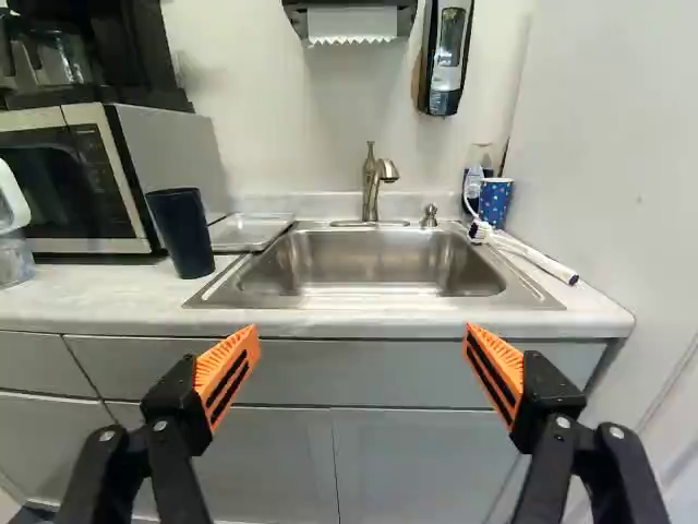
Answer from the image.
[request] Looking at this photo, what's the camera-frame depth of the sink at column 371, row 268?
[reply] 856 mm.
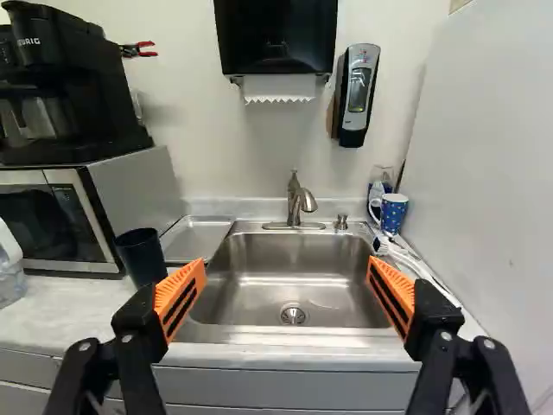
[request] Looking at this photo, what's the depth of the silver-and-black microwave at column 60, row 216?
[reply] 502 mm.
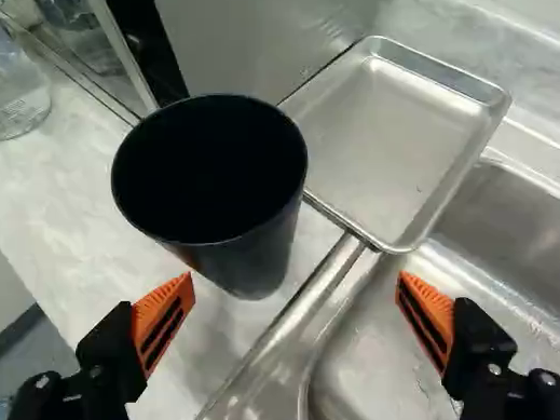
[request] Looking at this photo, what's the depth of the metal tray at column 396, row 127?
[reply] 359 mm.
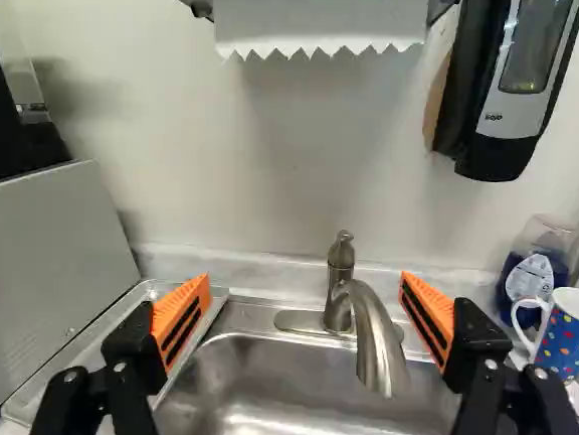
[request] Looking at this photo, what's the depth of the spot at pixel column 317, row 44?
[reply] 229 mm.
